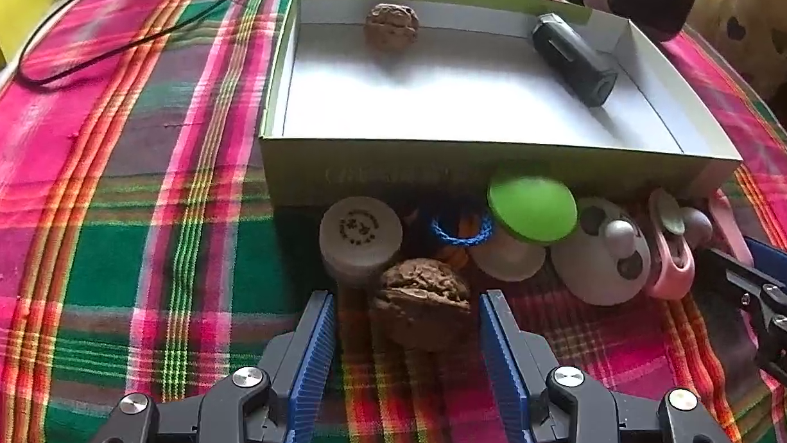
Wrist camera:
1. Is the walnut at (422,301)'s width under 4.6 centimetres? Answer yes or no.
Yes.
2. Report the depth value at the walnut at (422,301). Say it as you would aloud.
Eleven centimetres.
